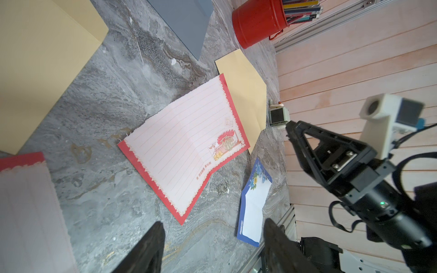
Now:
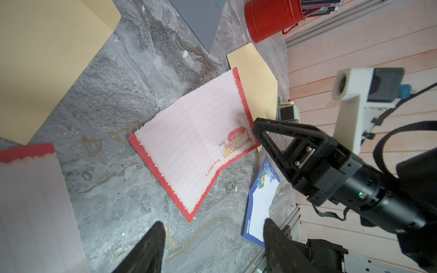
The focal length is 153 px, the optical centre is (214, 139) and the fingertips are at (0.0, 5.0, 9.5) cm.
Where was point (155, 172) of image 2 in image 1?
[146, 177]
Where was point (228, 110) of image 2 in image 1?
[217, 114]
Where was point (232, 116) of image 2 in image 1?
[220, 120]
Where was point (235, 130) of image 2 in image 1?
[225, 133]
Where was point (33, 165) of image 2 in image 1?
[22, 173]
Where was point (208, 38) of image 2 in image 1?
[196, 46]
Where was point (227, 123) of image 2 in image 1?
[217, 127]
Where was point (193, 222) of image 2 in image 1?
[185, 225]
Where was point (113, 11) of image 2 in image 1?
[101, 24]
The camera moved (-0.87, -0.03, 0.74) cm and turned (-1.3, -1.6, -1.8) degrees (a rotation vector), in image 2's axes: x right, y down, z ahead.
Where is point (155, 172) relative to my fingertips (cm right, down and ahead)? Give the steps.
Same point in image 1: (146, 177)
Lens distortion: small
Corrected for the turn = (146, 177) rotated by (1.3, 1.6, 1.8) degrees = (150, 171)
Disparity in x = 150 - 155 = -5 px, too small to triangulate
Depth ≈ 16.1 cm
Right of the camera ≈ -6.2 cm
Down from the camera ≈ 3.3 cm
From the fingertips = (right, down, depth) - fingertips = (-6.2, 3.3, 16.1) - (0.0, 5.0, 9.5) = (-6.2, -1.7, 6.6) cm
Would closing now pinch that exact spot? no
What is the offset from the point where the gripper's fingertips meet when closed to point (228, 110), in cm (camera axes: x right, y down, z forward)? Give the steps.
Same point in image 1: (217, 114)
Lens distortion: small
Corrected for the turn = (217, 114) rotated by (1.3, 1.6, 1.8) degrees = (222, 111)
Disparity in x = 222 - 228 = -6 px, too small to triangulate
Depth ≈ 25.9 cm
Right of the camera ≈ 2.3 cm
Down from the camera ≈ -4.5 cm
From the fingertips = (right, down, depth) - fingertips = (2.3, -4.5, 25.9) - (0.0, 5.0, 9.5) = (2.3, -9.5, 16.4) cm
Would closing now pinch that exact spot? no
